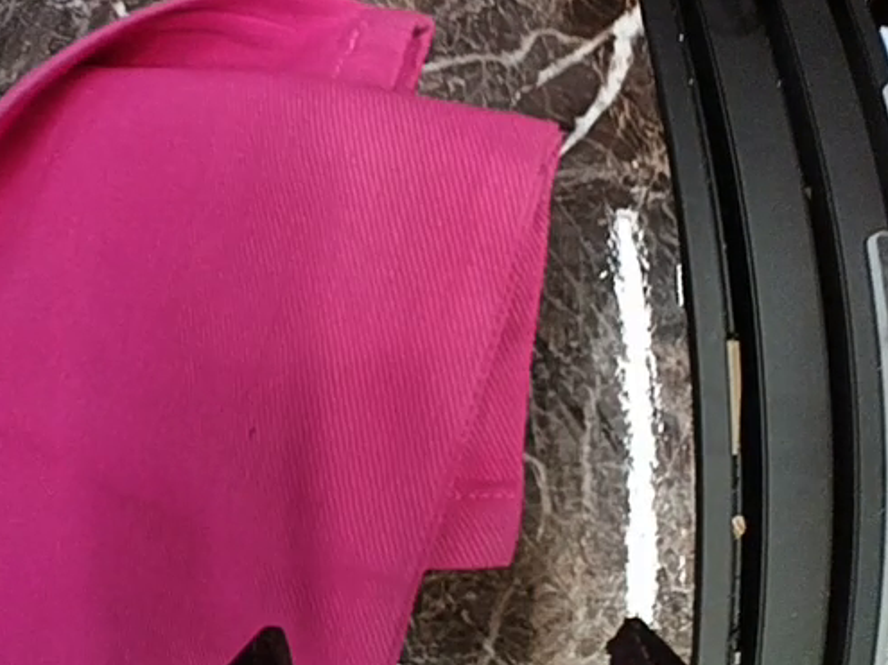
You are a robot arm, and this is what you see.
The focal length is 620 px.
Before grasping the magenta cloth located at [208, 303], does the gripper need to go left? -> yes
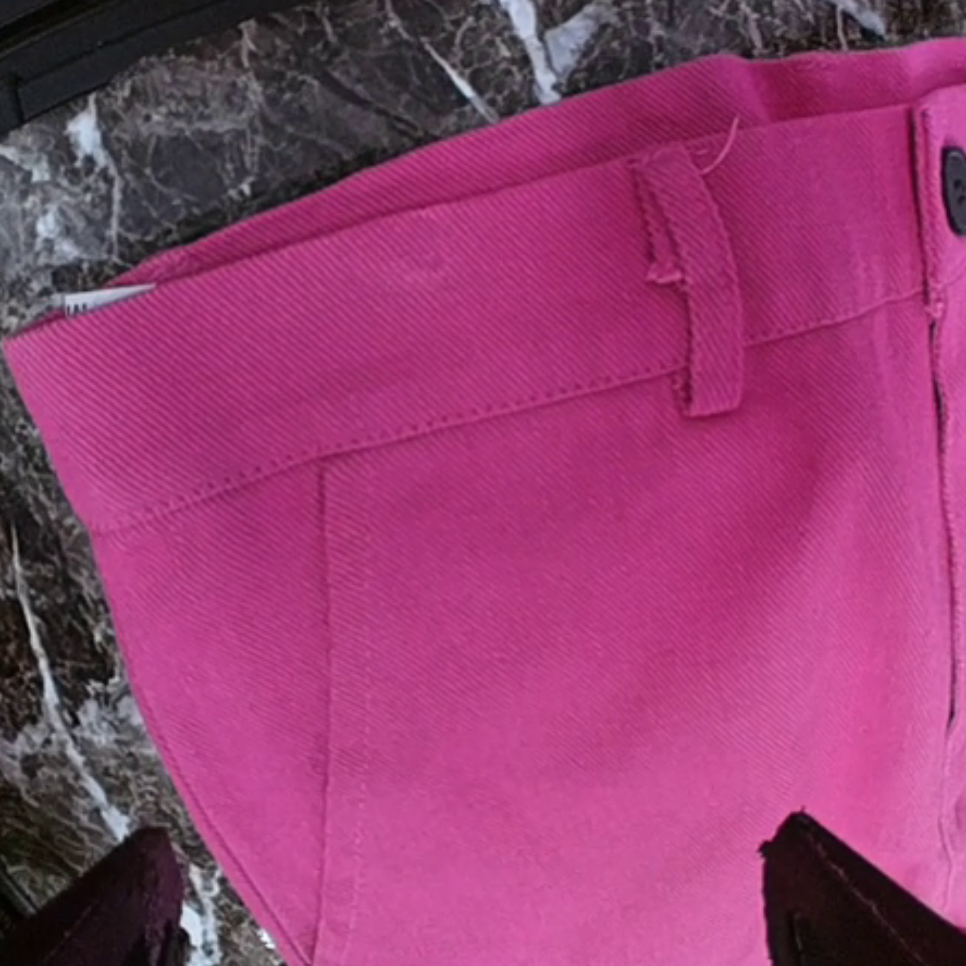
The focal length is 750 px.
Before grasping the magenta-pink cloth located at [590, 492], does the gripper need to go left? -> no
